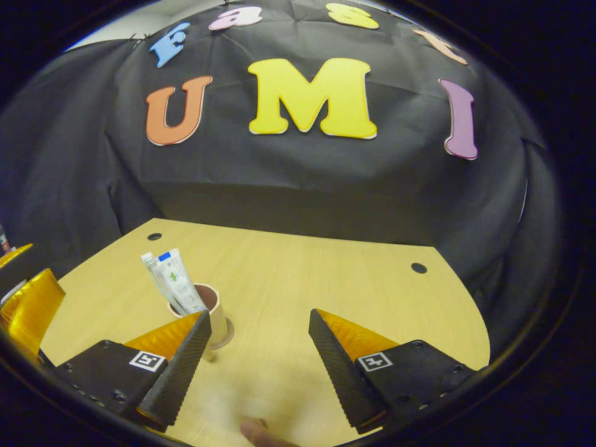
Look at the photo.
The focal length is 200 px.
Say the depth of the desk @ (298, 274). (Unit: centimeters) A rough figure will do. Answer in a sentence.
In camera coordinates, the desk @ (298, 274) has a depth of 48 centimetres.

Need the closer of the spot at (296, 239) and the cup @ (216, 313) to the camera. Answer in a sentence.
Between the cup @ (216, 313) and the spot at (296, 239), the nearer to the camera turns out to be the cup @ (216, 313).

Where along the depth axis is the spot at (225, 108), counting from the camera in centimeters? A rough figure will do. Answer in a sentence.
By my estimate, the spot at (225, 108) is 45 centimetres from the camera.

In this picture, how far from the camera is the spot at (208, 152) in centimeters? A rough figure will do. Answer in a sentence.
The spot at (208, 152) lies at roughly 50 centimetres from the camera.

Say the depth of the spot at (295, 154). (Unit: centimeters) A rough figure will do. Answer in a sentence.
The depth of the spot at (295, 154) is 49 centimetres.

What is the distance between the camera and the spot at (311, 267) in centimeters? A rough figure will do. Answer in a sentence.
Seen from the camera, the spot at (311, 267) lies at a depth of 50 centimetres.

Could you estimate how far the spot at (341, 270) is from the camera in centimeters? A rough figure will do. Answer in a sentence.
From the viewpoint of this photo, the spot at (341, 270) is 49 centimetres away.

